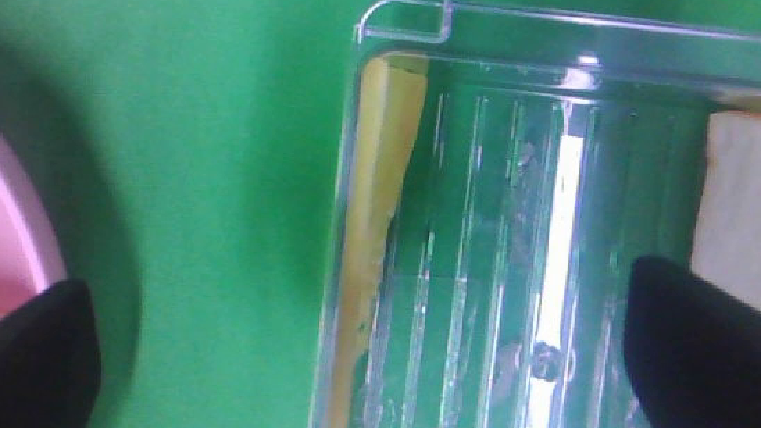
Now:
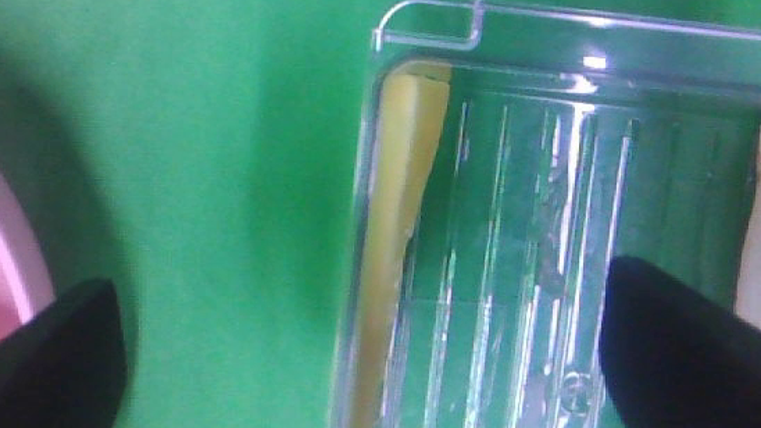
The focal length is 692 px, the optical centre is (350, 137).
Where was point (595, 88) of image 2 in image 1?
[560, 80]
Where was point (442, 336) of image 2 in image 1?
[422, 309]
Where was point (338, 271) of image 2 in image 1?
[326, 249]
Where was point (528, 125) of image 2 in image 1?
[500, 115]
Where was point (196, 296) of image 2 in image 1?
[195, 273]
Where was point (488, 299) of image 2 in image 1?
[464, 274]
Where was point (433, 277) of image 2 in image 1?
[414, 254]
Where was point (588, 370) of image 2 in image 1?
[557, 340]
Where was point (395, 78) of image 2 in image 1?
[375, 70]
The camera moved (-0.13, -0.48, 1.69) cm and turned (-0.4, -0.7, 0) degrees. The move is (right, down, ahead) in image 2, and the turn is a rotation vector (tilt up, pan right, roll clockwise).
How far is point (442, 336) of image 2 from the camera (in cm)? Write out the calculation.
In image 1: (422, 309)
Lens distortion: small
With the camera's turn undone = (422, 309) rotated by (0.4, 0.7, 0) degrees = (430, 304)
Shift in y = 304 - 336 = -32 px
Pixels from centre = 304 - 137 = 167 px
Depth = (focal length · move down - pixels from centre · move ahead) / shift = (692 · (-0.48) - 167 · 1.69) / (-32) = (-332.16 - 282.23) / (-32) = -614.39 / (-32) = 19.2 cm
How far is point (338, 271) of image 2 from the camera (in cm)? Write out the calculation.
In image 1: (326, 249)
Lens distortion: small
With the camera's turn undone = (326, 249) rotated by (0.4, 0.7, 0) degrees = (334, 244)
Shift in y = 244 - 271 = -27 px
Pixels from centre = 244 - 137 = 107 px
Depth = (focal length · move down - pixels from centre · move ahead) / shift = (692 · (-0.48) - 107 · 1.69) / (-27) = (-332.16 - 180.83) / (-27) = -512.99 / (-27) = 19.0 cm
